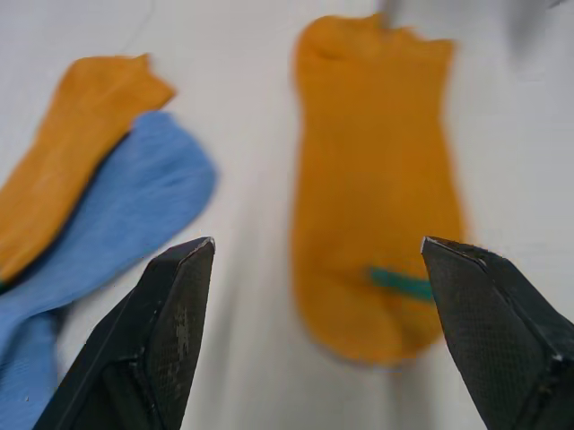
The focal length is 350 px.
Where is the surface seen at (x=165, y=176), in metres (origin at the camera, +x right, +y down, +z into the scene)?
(-0.068, -0.021, 0.199)

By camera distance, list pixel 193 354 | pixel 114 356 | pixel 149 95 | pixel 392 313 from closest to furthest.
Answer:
pixel 114 356
pixel 193 354
pixel 392 313
pixel 149 95

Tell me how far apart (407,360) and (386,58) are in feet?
0.56

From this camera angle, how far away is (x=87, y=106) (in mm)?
243

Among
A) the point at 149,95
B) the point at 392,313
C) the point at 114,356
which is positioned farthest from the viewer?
the point at 149,95

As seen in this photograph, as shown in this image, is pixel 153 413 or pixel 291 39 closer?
pixel 153 413

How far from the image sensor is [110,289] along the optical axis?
0.17m

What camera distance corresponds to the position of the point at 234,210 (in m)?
0.19

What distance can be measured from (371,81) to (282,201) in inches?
3.64

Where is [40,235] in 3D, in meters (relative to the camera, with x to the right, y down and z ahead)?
(-0.129, 0.012, 0.185)

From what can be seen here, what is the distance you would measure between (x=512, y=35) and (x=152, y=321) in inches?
10.13

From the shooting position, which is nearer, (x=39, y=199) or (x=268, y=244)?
(x=268, y=244)

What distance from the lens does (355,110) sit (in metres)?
0.20

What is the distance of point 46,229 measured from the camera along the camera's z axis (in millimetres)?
187

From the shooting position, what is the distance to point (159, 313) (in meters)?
0.06

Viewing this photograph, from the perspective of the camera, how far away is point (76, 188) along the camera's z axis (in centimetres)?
20.0

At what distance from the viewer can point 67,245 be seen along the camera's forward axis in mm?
184

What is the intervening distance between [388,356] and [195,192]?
0.407 ft

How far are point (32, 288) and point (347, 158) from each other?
0.550 ft

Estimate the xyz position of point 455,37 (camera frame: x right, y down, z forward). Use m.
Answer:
(0.108, -0.112, 0.225)

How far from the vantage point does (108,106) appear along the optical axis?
236 millimetres
